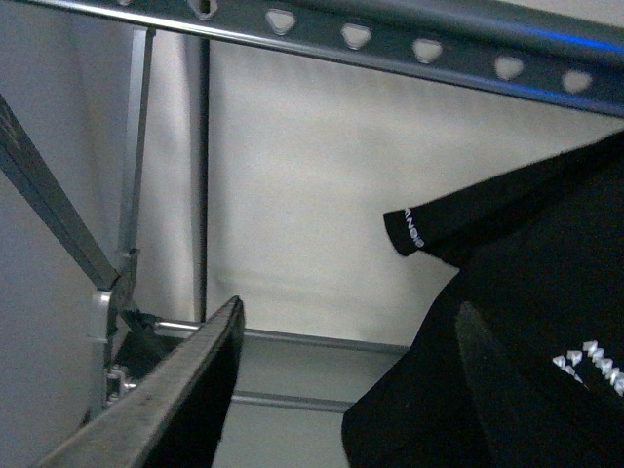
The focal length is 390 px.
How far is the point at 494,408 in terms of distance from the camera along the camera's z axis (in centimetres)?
8.3

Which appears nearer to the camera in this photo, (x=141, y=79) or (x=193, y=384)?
(x=193, y=384)

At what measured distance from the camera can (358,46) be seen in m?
0.27

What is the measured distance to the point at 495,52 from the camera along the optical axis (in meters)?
0.27

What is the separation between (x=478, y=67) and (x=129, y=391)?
0.954 ft

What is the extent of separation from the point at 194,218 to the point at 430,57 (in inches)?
40.26

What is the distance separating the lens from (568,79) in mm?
279

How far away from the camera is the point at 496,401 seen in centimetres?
8.3

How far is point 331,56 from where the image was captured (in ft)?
0.89

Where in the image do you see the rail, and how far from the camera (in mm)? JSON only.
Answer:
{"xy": [390, 40], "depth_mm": 265}

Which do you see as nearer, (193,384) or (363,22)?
(193,384)

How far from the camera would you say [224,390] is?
83 mm

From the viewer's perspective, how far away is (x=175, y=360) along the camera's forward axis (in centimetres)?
7.4

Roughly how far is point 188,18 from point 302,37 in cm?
8.2

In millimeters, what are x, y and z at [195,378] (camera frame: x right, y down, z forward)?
(-21, 25, 69)

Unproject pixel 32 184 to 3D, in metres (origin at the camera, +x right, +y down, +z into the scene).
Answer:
(-0.325, -0.064, 0.448)

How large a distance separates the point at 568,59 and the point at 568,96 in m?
0.03
